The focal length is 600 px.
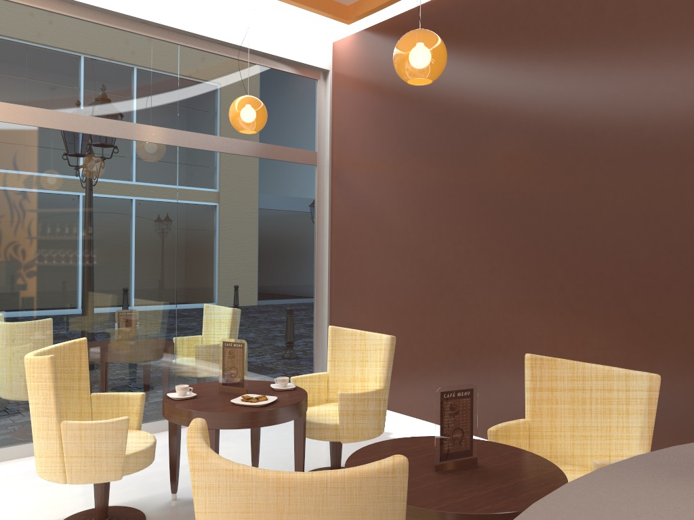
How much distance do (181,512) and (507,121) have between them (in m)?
3.54

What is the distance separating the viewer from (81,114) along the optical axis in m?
4.76

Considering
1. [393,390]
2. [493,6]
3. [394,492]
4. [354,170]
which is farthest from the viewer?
[354,170]

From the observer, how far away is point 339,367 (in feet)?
14.6

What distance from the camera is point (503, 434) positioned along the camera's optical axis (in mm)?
3051

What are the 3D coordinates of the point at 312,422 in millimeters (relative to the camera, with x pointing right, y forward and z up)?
(-221, 3882, -1048)

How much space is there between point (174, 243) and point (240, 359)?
1.96 meters

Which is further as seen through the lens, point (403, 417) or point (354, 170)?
point (354, 170)

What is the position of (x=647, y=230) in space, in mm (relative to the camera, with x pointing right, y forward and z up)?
(1833, 3665, 180)

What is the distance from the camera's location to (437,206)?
5.19 m

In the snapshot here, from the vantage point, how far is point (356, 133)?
19.8 feet

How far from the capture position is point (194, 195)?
5407 mm

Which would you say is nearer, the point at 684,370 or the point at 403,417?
the point at 684,370

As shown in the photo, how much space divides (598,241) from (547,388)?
126 centimetres

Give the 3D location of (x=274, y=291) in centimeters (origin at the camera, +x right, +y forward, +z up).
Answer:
(-72, 598, -31)

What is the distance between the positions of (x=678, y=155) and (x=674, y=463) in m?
2.78

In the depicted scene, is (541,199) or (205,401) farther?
(541,199)

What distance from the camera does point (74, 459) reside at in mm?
3055

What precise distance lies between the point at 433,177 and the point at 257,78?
79.3 inches

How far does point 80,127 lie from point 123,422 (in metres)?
2.68

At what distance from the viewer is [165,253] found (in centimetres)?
523

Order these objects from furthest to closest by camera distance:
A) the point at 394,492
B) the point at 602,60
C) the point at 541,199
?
the point at 541,199, the point at 602,60, the point at 394,492

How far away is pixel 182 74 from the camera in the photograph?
5327 millimetres
